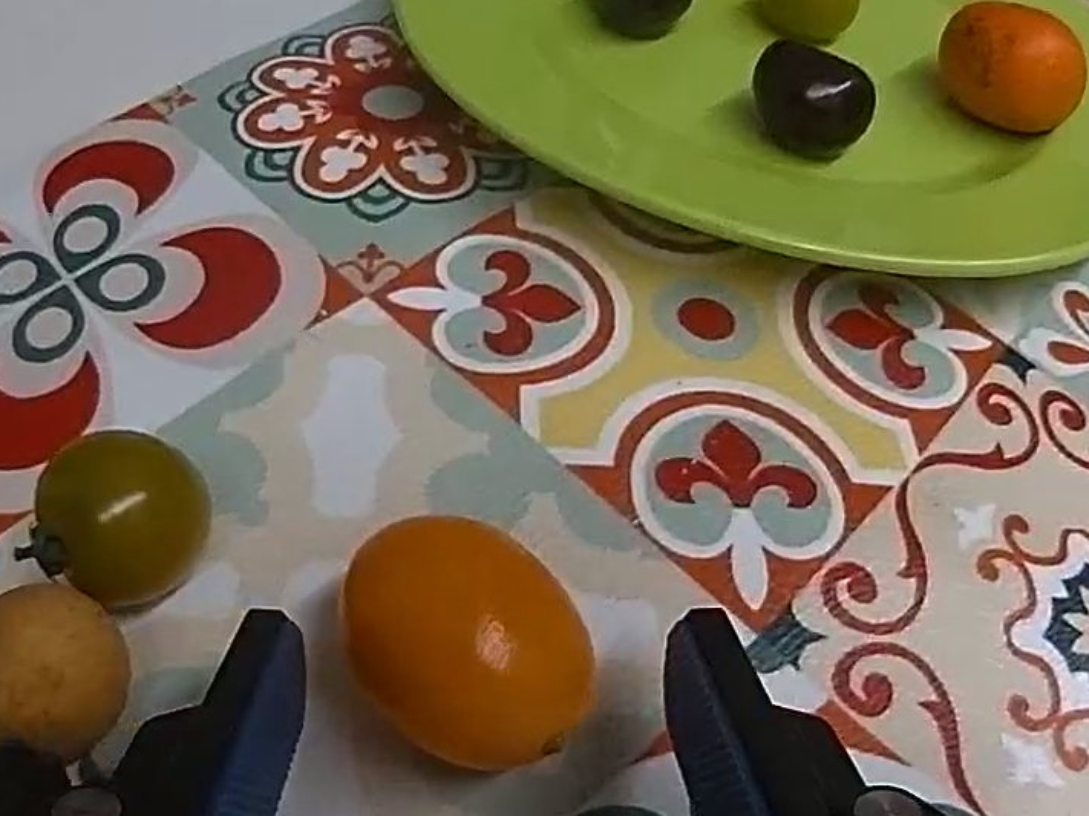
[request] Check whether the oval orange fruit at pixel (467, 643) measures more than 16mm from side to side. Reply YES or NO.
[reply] YES.
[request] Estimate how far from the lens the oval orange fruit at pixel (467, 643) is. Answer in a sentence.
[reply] The camera sees the oval orange fruit at pixel (467, 643) at a depth of 11.3cm.
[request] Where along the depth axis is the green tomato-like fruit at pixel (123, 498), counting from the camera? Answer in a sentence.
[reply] Measured from the camera, the green tomato-like fruit at pixel (123, 498) is 13.0cm away.
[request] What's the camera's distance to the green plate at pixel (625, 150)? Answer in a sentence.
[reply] The green plate at pixel (625, 150) is at a depth of 18.8cm.
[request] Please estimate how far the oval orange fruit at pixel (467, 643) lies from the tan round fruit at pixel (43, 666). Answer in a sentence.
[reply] The vector from the oval orange fruit at pixel (467, 643) to the tan round fruit at pixel (43, 666) has a length of 5.8cm.
